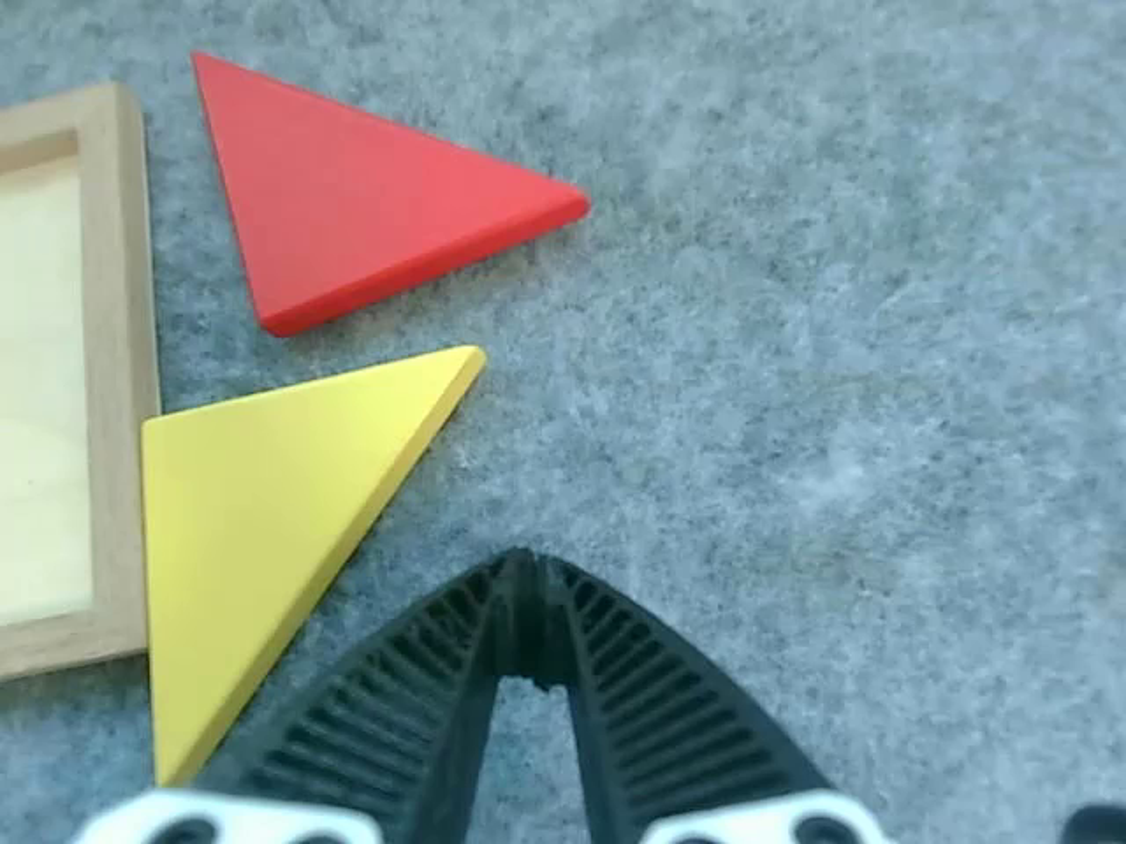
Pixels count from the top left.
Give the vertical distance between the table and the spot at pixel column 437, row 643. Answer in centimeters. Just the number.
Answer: 4.0
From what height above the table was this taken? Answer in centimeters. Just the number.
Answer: 14.2
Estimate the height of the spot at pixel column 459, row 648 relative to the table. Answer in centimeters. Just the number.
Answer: 4.0
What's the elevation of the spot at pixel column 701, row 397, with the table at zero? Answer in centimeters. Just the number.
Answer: 0.0
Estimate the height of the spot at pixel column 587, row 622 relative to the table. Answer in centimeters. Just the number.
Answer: 3.2
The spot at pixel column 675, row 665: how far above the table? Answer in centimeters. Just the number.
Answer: 3.9
